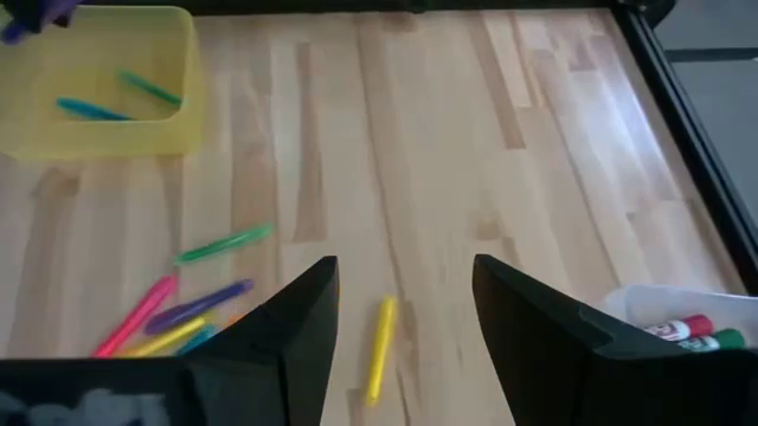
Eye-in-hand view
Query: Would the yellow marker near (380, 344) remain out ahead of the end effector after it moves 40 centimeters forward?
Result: no
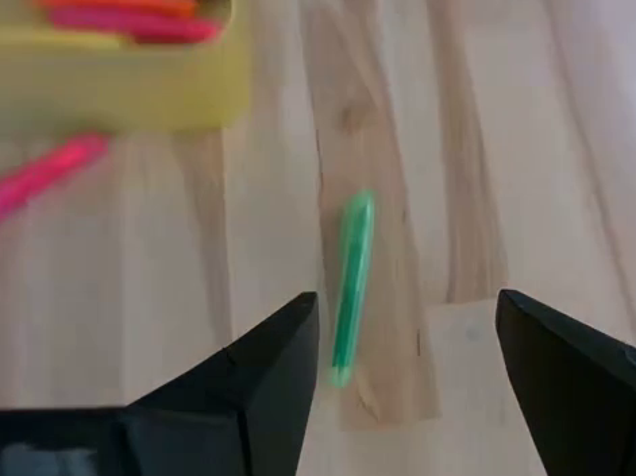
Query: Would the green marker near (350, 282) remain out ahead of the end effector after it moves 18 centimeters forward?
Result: no
